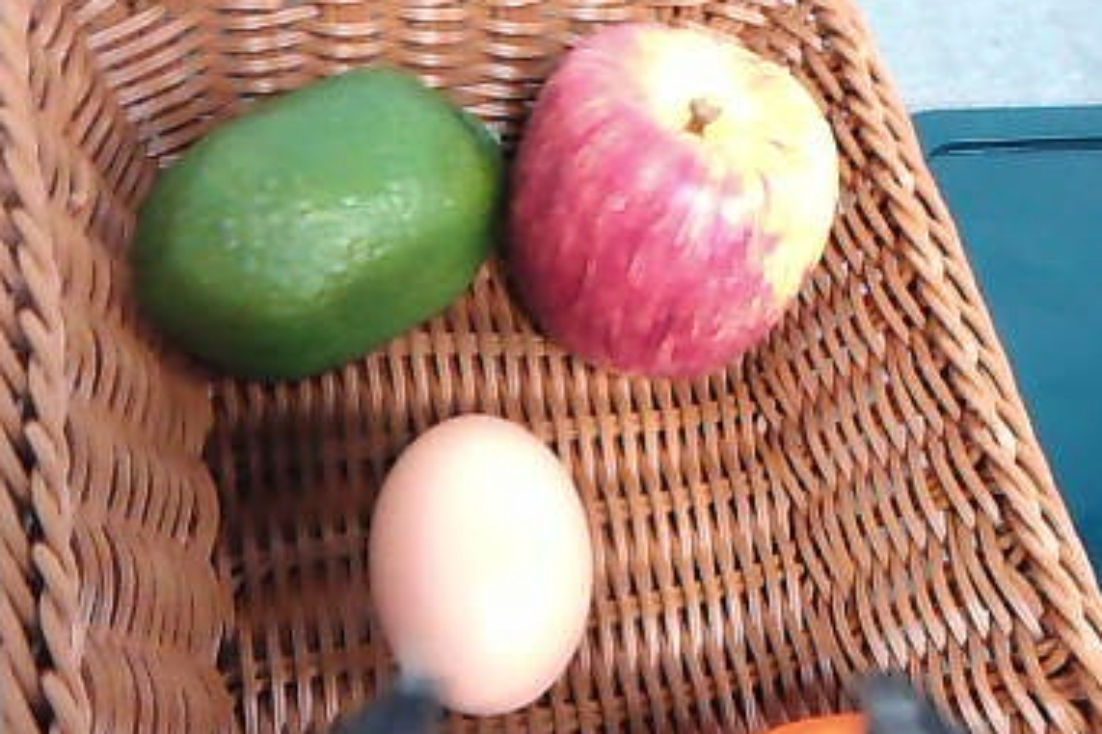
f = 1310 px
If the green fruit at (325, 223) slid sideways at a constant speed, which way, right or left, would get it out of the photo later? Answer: right
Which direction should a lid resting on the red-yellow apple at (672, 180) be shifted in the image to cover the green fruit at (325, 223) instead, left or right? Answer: left
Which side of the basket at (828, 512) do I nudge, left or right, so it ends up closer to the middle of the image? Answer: right
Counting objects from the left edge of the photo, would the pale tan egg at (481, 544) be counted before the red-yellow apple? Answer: yes
